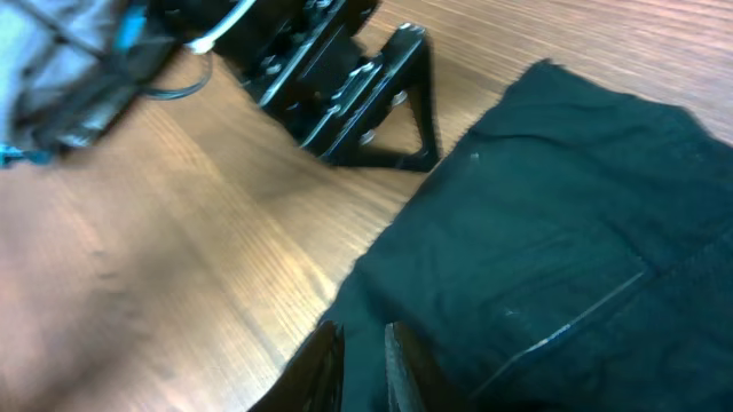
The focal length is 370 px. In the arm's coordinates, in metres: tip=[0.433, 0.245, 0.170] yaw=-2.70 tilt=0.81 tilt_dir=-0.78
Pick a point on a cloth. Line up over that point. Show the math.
Cloth: pixel (550, 230)
Where the gripper would land: (448, 332)
Offset right in the picture ≈ 0.070 m
Offset up in the picture ≈ 0.063 m
Picture right, in the arm's axes = (cos(yaw), sin(yaw)) = (cos(-2.70), sin(-2.70)) = (-0.904, -0.427)
Picture up, in the arm's axes = (-sin(yaw), cos(yaw)) = (0.427, -0.904)
Move = offset right * picture right + offset up * picture up = 0.070 * (-0.904, -0.427) + 0.063 * (0.427, -0.904) = (-0.036, -0.087) m
Goal = tip + move = (0.433, 0.245) + (-0.036, -0.087) = (0.397, 0.158) m
Length of the move = sqrt((-0.036)^2 + (-0.087)^2) = 0.094 m
Lined up before the move (within 0.02 m)? 0.094 >= 0.02, so no
